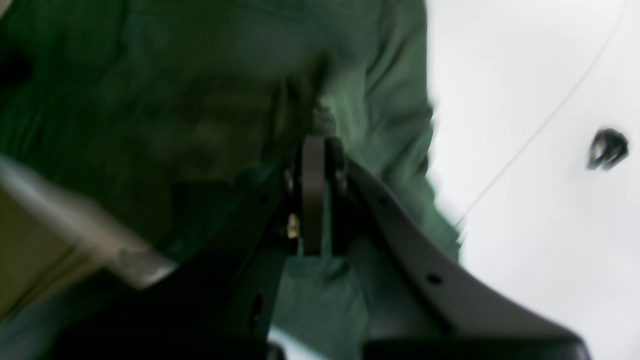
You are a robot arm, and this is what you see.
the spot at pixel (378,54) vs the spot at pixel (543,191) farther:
The spot at pixel (543,191).
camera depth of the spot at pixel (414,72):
23.5 centimetres.
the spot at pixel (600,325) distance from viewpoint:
31.4 centimetres.
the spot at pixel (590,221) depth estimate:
29.8 centimetres.
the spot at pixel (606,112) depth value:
28.8 centimetres.
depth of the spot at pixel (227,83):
22.0 centimetres.
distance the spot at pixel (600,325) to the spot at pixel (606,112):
24.5 centimetres.
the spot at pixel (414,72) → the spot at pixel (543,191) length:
19.3 centimetres.
